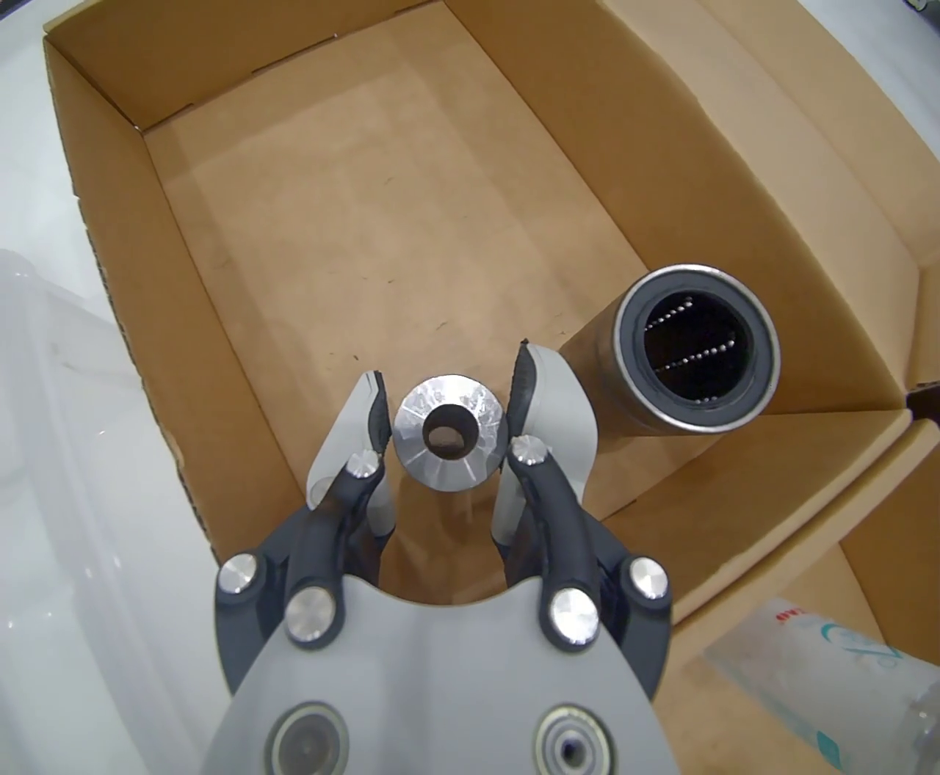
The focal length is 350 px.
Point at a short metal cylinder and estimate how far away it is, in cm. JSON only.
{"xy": [684, 354], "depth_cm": 12.3}
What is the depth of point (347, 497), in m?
0.080
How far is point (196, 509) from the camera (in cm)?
9.5
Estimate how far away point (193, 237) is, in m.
0.179
